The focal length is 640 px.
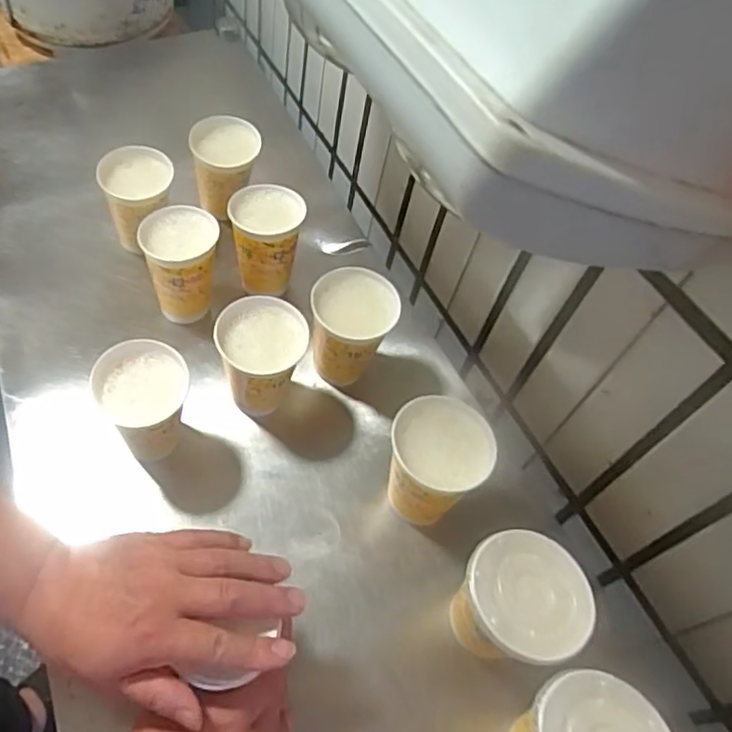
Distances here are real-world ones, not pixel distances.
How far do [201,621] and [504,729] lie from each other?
0.25 metres

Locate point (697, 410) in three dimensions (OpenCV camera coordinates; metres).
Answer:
(0.220, 0.025, 0.495)

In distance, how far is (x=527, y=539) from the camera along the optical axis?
48.0 centimetres

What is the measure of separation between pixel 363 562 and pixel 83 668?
0.26 meters

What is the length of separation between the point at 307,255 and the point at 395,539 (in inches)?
13.06

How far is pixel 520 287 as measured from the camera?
0.68 metres

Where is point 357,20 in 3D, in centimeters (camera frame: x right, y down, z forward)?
(-0.5, -14.5, 25.7)

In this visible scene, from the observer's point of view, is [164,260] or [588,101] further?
[164,260]

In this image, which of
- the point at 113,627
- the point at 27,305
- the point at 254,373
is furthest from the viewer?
the point at 27,305

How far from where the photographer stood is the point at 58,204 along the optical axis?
0.69 meters

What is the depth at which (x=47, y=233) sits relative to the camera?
0.66 metres

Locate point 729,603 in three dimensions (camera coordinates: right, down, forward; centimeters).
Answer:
(25.0, 16.3, 53.3)

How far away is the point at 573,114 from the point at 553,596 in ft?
1.07

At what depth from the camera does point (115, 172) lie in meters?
0.62

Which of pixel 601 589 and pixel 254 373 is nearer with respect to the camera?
pixel 254 373

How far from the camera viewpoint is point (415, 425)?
0.52 metres

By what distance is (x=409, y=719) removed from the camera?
0.51m

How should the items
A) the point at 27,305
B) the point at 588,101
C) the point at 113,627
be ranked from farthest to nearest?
the point at 27,305, the point at 113,627, the point at 588,101

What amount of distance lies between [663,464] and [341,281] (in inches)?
11.25

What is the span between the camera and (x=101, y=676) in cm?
36.1

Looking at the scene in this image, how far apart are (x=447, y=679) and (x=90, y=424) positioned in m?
0.37

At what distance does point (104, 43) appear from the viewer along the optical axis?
89.4cm

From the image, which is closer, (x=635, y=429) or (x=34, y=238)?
(x=635, y=429)
